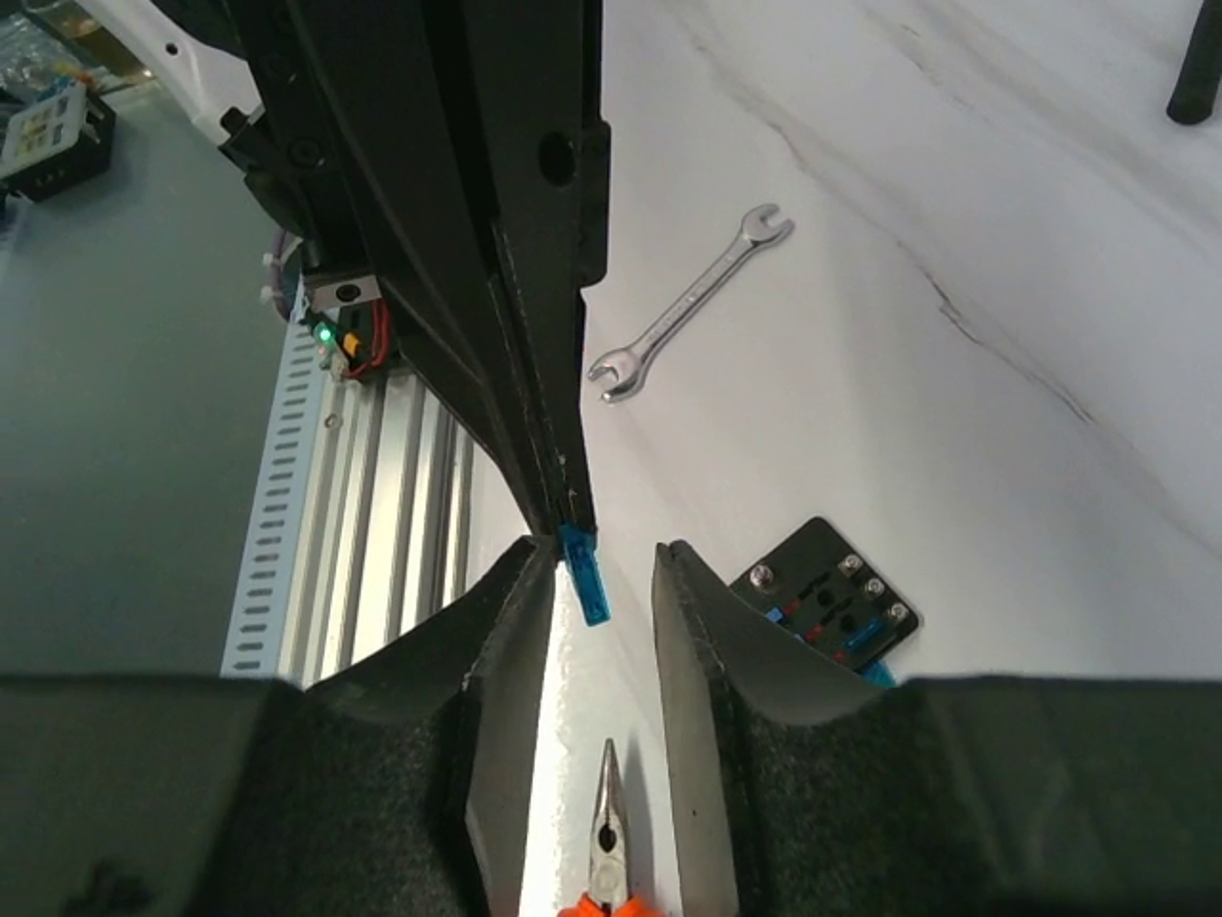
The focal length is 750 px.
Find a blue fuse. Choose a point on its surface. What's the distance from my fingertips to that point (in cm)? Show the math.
Where the fingertips would meet: at (587, 554), depth ≈ 14.9 cm
Blue fuse: at (575, 543), depth ≈ 15.5 cm
Ahead = object depth − fingertip depth = 15.5 − 14.9 = 0.6 cm
Right of the fingertips ≈ -0.3 cm
Down from the fingertips ≈ -0.2 cm
Straight-line distance = √(ahead² + right² + down²) = √(0.6² + (-0.3)² + (-0.2)²) = 0.7 cm
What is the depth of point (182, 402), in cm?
55.9
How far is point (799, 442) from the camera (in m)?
0.392
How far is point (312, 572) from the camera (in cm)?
45.4
